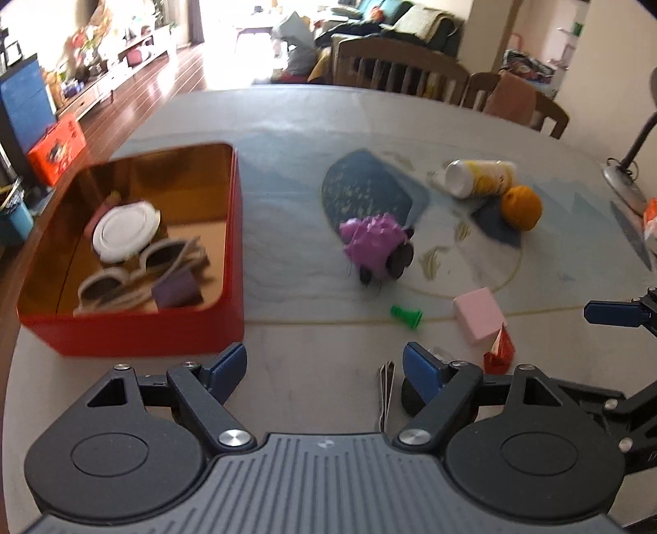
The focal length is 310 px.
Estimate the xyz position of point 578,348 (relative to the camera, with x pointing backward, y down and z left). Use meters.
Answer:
(-0.232, 0.078, -0.265)

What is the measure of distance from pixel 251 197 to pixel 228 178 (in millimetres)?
32

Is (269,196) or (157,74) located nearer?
(269,196)

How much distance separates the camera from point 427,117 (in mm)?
464

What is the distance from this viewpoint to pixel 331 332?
0.229 m

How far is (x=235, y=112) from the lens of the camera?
0.418 metres

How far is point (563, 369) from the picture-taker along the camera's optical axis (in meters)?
0.218

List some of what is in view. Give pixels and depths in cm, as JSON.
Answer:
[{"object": "purple spiky toy", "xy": [374, 247], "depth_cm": 22.9}, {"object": "red tin box", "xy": [136, 329], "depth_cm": 16.6}, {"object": "white lid", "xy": [123, 230], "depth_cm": 22.8}, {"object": "green peg", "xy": [407, 314], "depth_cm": 23.3}, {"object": "pink block", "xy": [478, 314], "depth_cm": 23.5}]

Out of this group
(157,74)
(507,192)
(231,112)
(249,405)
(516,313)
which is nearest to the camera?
(249,405)

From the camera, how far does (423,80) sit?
2.829 feet

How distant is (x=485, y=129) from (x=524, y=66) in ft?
10.576

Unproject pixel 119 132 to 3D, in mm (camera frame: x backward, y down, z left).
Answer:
(-1740, -1054, 1528)

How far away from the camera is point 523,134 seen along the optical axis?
1.667ft

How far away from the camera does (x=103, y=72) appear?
1747mm

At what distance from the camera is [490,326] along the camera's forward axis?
23.0 centimetres

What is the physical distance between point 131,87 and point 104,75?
0.615 metres

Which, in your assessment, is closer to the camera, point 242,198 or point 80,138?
point 242,198

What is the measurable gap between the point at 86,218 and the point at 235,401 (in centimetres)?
25.4
